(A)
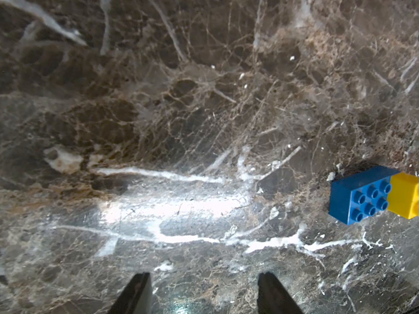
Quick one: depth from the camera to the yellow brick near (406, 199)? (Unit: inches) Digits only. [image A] 7.5
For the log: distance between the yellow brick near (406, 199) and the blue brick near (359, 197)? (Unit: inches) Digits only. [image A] 1.8
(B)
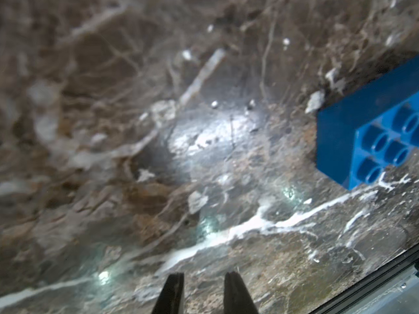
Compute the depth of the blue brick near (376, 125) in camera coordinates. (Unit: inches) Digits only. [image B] 3.4
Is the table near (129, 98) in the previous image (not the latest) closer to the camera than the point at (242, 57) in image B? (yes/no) No
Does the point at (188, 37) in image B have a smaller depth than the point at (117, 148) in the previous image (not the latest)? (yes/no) Yes
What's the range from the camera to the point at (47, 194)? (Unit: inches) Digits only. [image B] 2.5
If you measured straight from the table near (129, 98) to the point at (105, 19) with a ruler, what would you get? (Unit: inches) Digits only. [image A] 1.4
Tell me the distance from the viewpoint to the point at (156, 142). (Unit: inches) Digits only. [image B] 2.8
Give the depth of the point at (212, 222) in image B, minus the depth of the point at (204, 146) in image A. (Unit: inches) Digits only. -1.6
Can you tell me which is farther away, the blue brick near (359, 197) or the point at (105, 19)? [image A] blue brick near (359, 197)
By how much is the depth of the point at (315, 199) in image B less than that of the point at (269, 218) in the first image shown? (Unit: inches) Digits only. 2.0
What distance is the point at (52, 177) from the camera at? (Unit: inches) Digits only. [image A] 4.4
